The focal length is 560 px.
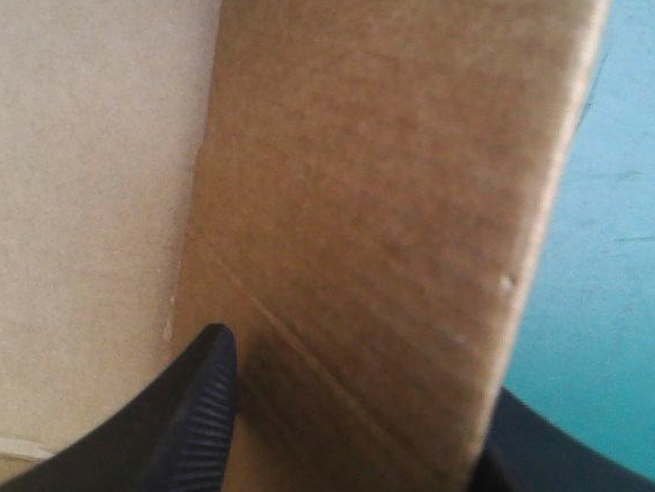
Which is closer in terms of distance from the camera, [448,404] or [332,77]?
[448,404]

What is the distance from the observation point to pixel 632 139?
17.8cm

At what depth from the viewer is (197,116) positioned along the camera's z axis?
165 millimetres

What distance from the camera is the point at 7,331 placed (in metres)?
0.18

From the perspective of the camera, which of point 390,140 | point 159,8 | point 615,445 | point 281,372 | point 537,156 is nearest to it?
point 537,156

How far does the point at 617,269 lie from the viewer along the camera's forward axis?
18.7 cm

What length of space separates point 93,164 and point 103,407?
79 mm

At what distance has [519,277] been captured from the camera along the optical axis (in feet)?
0.23

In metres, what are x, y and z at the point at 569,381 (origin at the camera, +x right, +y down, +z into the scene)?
(0.081, 0.045, 0.195)

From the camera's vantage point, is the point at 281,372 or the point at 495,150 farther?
the point at 281,372

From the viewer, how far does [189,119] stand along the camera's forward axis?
16.5 centimetres

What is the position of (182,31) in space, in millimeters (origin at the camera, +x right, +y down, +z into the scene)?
(-42, -62, 160)

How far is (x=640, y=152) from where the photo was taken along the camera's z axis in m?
0.18

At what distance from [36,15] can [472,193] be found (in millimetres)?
144

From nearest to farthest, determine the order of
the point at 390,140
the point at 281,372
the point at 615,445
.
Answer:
the point at 390,140, the point at 281,372, the point at 615,445

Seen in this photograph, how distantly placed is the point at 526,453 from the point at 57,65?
0.15 meters

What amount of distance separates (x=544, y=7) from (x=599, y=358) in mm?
157

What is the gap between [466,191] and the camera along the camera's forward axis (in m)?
0.07

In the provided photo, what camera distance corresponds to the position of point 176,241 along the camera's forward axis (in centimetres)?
17.3

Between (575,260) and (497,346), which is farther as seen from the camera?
(575,260)

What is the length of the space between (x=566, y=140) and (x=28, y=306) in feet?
0.55

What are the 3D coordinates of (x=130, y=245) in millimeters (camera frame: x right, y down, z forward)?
(-60, 0, 173)
